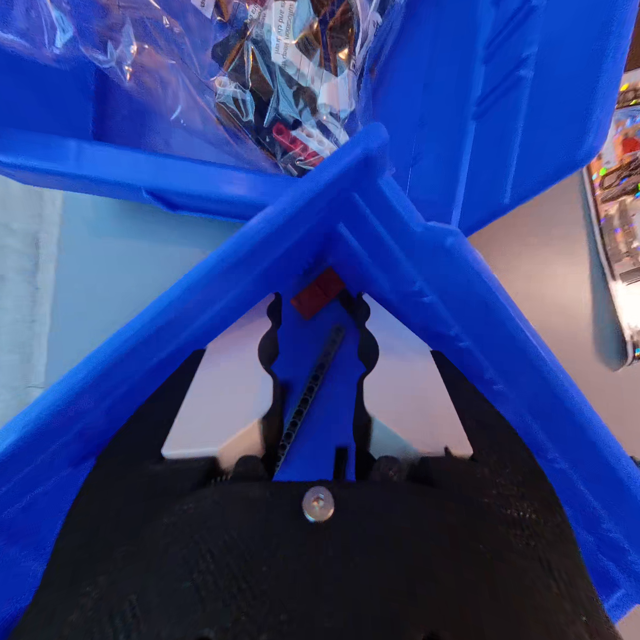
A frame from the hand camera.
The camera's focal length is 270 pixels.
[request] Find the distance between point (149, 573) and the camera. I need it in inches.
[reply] 1.6 in
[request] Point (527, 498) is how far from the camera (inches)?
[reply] 2.2 in
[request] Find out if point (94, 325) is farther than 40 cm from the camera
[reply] nope
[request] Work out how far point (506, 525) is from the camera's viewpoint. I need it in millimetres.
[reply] 51 mm
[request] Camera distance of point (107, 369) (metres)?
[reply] 0.068 m
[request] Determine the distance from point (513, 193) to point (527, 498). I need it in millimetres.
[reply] 96 mm
